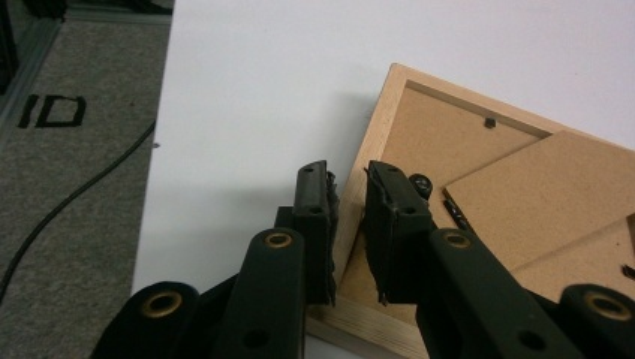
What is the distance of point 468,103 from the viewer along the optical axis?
139mm

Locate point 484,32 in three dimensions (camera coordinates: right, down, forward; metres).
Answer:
(0.120, -0.106, 0.232)

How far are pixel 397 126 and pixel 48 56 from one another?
1389 mm

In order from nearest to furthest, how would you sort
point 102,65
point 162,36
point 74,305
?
point 74,305, point 102,65, point 162,36

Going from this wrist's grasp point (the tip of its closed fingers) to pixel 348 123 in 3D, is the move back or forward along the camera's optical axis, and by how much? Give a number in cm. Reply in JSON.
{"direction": "forward", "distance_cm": 5.4}

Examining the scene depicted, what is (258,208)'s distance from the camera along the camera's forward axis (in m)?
0.135

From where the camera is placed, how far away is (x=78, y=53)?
1107 mm

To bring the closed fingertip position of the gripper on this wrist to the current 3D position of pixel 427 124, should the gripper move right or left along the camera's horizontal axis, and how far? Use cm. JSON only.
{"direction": "right", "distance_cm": 3.5}

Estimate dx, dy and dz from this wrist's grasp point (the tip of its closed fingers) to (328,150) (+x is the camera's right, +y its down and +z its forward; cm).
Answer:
(-0.4, -2.2, 4.3)

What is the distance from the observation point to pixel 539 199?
0.377ft

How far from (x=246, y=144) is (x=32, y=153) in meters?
1.070

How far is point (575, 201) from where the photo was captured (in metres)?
0.116

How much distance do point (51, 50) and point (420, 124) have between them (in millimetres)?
1415

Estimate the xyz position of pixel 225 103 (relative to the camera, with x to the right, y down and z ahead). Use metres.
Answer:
(-0.046, -0.038, 0.162)

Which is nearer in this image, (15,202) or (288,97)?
(288,97)

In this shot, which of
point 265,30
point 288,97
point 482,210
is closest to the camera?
point 482,210

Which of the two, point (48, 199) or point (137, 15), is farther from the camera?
point (137, 15)

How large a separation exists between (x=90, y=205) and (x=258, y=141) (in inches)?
35.61

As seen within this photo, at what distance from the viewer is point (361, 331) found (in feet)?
0.285

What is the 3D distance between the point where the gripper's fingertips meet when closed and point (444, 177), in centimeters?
3.8

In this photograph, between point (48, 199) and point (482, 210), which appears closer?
point (482, 210)

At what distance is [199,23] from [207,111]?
0.229 ft

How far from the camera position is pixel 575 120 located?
19.5 cm

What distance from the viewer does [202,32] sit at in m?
0.188

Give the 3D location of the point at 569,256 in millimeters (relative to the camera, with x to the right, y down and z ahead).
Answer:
(91, 28, 116)

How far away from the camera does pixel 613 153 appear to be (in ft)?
0.435

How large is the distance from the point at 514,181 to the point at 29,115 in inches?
49.77
